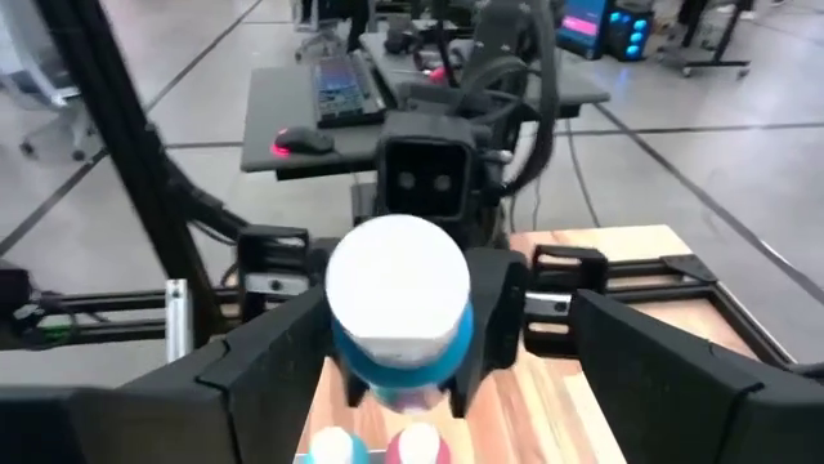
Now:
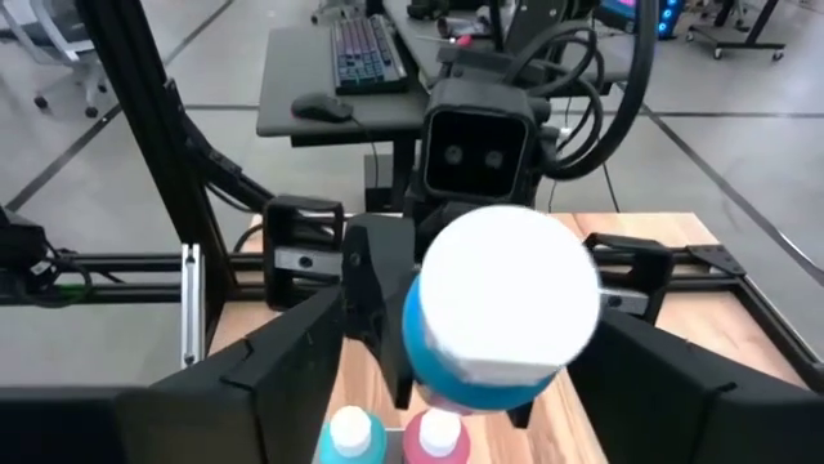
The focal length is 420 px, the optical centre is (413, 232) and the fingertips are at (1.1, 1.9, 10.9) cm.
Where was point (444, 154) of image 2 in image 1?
[398, 180]
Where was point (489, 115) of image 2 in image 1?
[433, 143]
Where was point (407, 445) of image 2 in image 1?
[388, 461]
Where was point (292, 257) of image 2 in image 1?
[264, 281]
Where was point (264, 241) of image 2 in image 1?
[239, 269]
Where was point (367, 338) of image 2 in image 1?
[334, 353]
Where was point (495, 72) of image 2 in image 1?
[443, 104]
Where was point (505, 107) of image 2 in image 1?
[447, 135]
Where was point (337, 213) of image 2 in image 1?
[305, 239]
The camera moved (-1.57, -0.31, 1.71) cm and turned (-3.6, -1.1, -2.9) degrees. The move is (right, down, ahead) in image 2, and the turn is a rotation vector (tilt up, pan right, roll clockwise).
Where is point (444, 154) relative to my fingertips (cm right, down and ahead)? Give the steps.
Same point in image 1: (398, 180)
Lens distortion: small
Without the rotation = (398, 180) rotated by (3.6, 1.1, 2.9) degrees = (409, 153)
Disparity in x = 409 - 444 = -35 px
Pixels from centre = 409 - 413 = -4 px
Depth = (focal length · move right - pixels from centre · move ahead) / disparity = (420 · (-1.57) - (-4) · 1.71) / (-35) = (-659.4 - (-6.84)) / (-35) = -652.56 / (-35) = 18.6 cm
Right of the camera = (x - centre x) · depth / focal length = (444 - 413) · 18.6 / 420 = 1.4 cm
Down from the camera = (y - centre y) · depth / focal length = (154 - 232) · 18.6 / 420 = -3.5 cm
From the fingertips = (right, down, depth) - fingertips = (1.4, -3.5, 18.6) - (1.1, 1.9, 10.9) = (0.3, -5.4, 7.7) cm
Would closing now pinch that exact spot? no
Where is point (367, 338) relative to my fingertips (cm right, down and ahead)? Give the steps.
Same point in image 1: (334, 353)
Lens distortion: small
Without the rotation = (334, 353) rotated by (3.6, 1.1, 2.9) degrees = (338, 321)
Disparity in x = 338 - 367 = -29 px
Pixels from centre = 338 - 413 = -75 px
Depth = (focal length · move right - pixels from centre · move ahead) / disparity = (420 · (-1.57) - (-75) · 1.71) / (-29) = (-659.4 - (-128.25)) / (-29) = -531.15 / (-29) = 18.3 cm
Right of the camera = (x - centre x) · depth / focal length = (367 - 413) · 18.3 / 420 = -2.0 cm
Down from the camera = (y - centre y) · depth / focal length = (338 - 232) · 18.3 / 420 = 4.6 cm
From the fingertips = (right, down, depth) - fingertips = (-2.0, 4.6, 18.3) - (1.1, 1.9, 10.9) = (-3.1, 2.7, 7.4) cm
Would closing now pinch that exact spot? no
